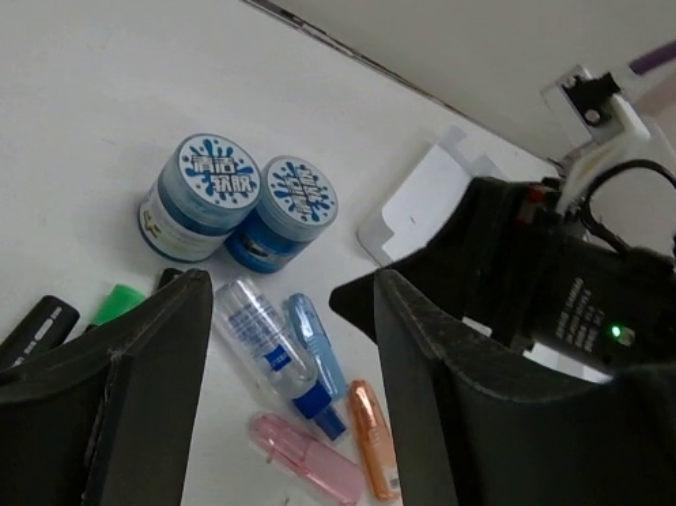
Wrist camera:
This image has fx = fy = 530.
| gripper opening for the round jar near (204, 193) | 5.9 centimeters. |
| the round jar near (204, 193) span | 9.2 centimeters. |
| the round jar near (204, 193) depth from viewpoint | 33.4 centimeters. |
